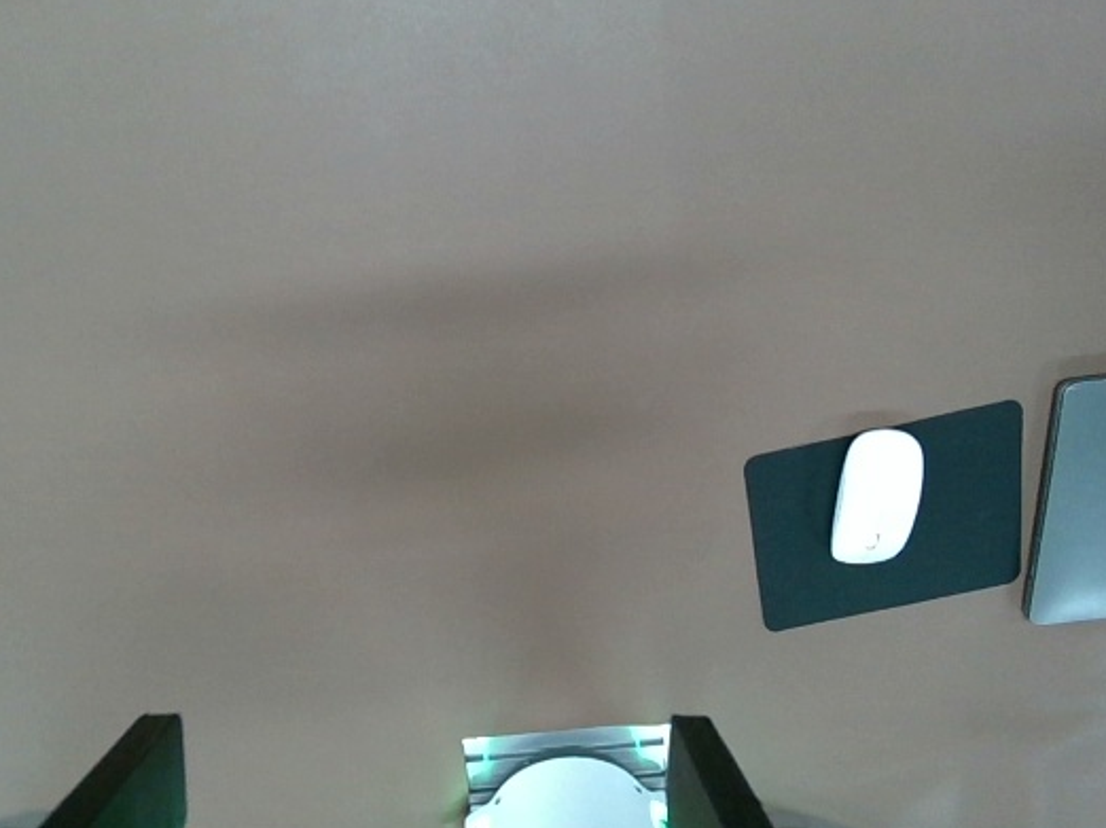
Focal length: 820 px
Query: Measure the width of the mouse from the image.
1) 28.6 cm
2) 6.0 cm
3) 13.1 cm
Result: 2) 6.0 cm
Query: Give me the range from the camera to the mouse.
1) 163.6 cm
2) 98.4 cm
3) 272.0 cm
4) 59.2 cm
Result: 4) 59.2 cm
